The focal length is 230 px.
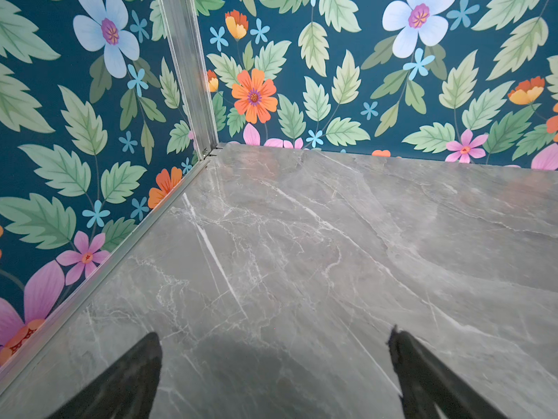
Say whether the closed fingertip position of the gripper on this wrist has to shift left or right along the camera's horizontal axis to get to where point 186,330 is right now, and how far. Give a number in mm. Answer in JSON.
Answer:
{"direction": "left", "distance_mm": 75}

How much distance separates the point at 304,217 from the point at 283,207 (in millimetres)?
33

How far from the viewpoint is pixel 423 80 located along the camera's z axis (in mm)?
360

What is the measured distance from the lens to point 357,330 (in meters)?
0.186

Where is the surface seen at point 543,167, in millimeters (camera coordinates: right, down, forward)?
(436, -65, 383)

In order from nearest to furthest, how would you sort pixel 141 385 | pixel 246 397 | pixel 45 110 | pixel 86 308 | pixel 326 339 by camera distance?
pixel 141 385 → pixel 246 397 → pixel 326 339 → pixel 86 308 → pixel 45 110

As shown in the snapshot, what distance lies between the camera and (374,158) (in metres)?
0.394

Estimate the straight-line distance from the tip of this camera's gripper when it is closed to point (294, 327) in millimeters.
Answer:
105

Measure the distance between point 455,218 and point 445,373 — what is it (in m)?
0.271

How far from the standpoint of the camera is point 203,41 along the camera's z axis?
404 mm

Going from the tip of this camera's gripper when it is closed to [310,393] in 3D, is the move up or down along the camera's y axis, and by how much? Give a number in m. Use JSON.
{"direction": "down", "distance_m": 0.065}

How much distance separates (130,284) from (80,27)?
271mm

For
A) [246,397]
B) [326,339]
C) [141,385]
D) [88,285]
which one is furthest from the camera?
[88,285]

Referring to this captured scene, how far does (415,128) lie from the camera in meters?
0.398

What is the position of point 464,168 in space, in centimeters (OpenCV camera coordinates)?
(28.9, -6.0, 36.3)

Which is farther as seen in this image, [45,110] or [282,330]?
[45,110]

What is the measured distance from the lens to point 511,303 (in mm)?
199

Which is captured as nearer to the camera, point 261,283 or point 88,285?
point 261,283

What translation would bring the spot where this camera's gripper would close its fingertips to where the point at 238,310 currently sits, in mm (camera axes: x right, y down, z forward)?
(-35, 31, 109)

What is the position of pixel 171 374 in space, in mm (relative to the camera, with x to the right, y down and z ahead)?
(-38, 55, 83)

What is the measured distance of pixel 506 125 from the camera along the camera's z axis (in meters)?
0.366

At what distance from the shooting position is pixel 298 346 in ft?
0.588

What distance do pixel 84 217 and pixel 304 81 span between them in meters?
0.372

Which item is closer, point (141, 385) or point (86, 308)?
point (141, 385)

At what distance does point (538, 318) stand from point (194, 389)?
0.274 metres

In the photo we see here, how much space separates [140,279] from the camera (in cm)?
23.0

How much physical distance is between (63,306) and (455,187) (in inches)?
20.28
